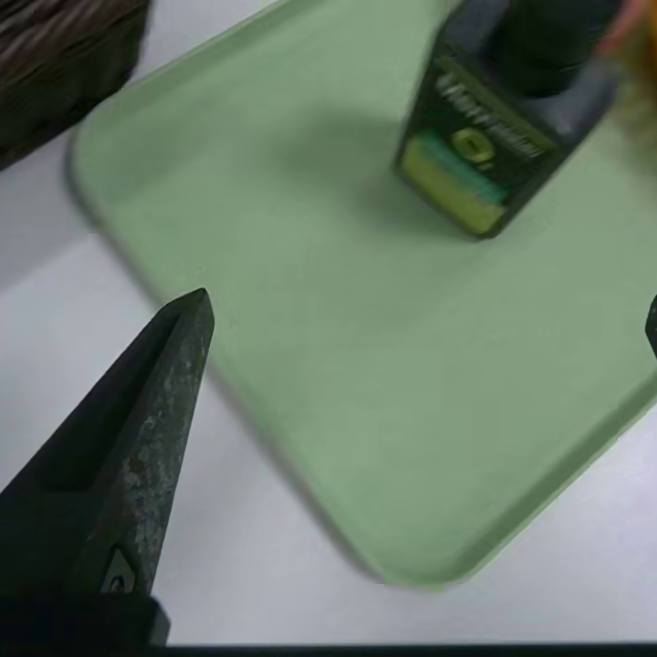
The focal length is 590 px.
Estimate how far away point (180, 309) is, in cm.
11.2
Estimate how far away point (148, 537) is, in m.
0.09
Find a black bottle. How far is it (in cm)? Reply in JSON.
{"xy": [516, 94], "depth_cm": 19.6}
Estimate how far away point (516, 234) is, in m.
0.30
